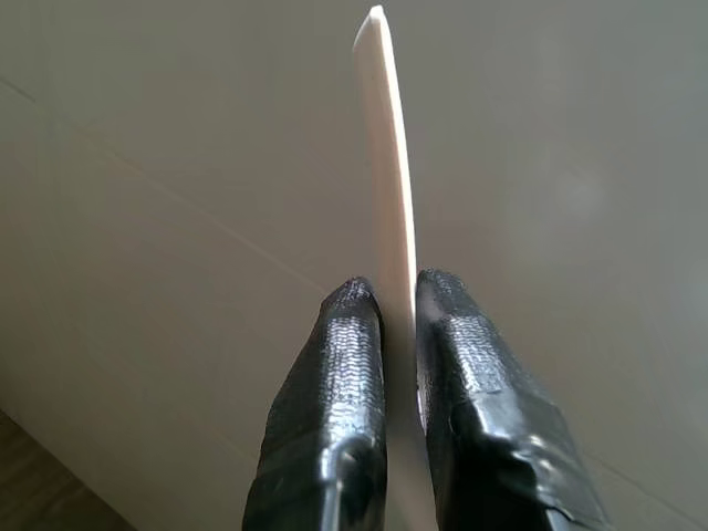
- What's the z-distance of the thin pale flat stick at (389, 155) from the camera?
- Depth: 0.087 meters.
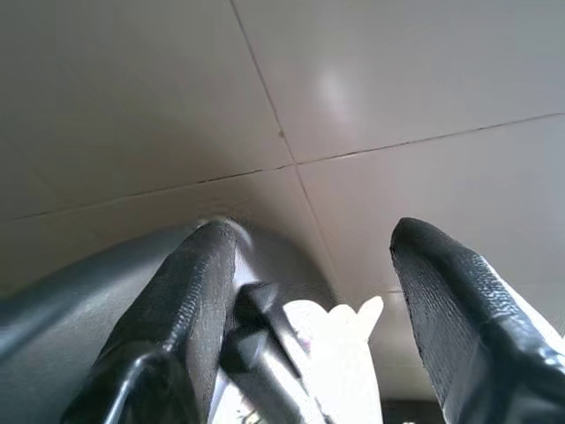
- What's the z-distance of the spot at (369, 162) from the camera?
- Depth: 0.312 meters.
